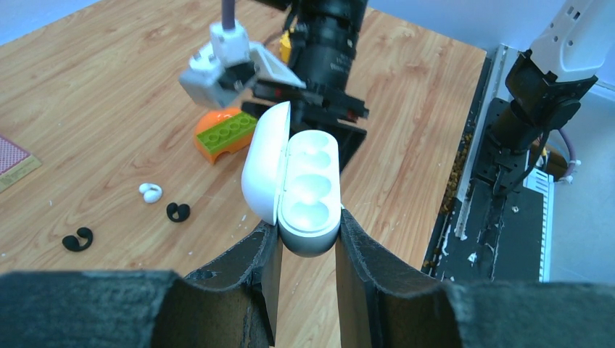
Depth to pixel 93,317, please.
1.2 inches
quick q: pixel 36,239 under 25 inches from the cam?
yes
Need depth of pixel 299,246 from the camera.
4.5 inches
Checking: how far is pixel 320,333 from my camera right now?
12.3 inches
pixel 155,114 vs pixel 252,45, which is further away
pixel 155,114
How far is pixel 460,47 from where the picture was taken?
25.8 inches
